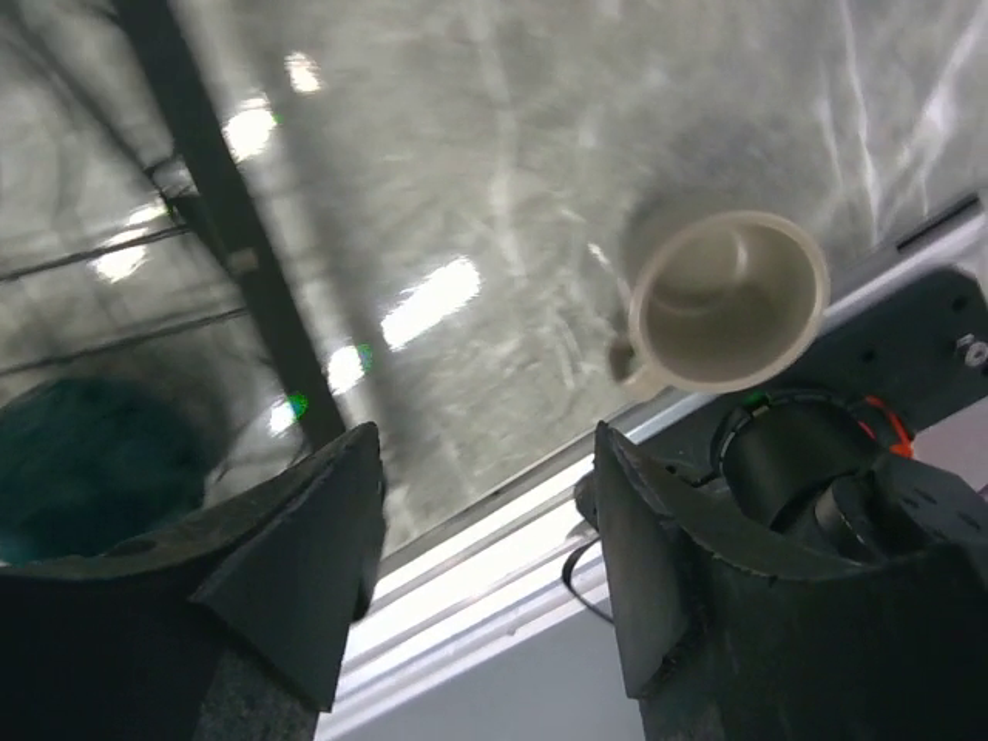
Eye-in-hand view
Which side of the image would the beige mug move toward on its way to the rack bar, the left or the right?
left
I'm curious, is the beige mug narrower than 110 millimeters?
Yes
